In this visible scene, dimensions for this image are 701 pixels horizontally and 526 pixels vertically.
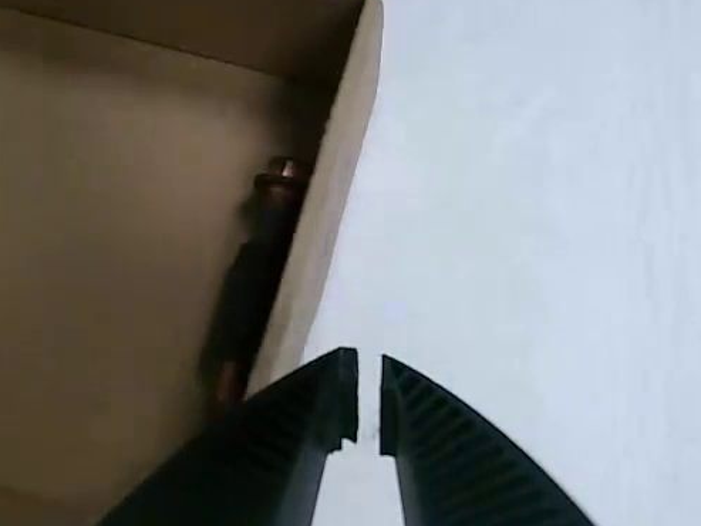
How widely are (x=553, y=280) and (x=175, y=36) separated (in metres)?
0.140

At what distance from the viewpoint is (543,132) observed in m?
0.203

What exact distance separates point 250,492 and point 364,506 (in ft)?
0.319

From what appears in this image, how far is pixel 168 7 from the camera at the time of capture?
196 mm

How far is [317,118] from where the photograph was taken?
8.04 inches

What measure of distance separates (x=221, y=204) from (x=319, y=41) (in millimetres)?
56

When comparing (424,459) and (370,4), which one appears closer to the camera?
(424,459)

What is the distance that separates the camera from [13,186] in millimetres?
203

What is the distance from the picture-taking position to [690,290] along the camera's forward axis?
190mm

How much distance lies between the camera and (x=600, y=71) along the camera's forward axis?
0.679 ft

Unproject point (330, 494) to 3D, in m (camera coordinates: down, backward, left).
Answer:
(0.066, -0.182, 0.006)

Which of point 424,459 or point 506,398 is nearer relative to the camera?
point 424,459

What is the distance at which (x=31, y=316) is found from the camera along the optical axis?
0.194 m

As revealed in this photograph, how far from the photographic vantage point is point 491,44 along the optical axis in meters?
0.211

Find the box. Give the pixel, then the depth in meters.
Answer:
(86,236), 0.199 meters

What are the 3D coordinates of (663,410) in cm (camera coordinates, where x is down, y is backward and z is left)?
(4.3, -18.3, -9.2)

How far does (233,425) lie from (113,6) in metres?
0.149
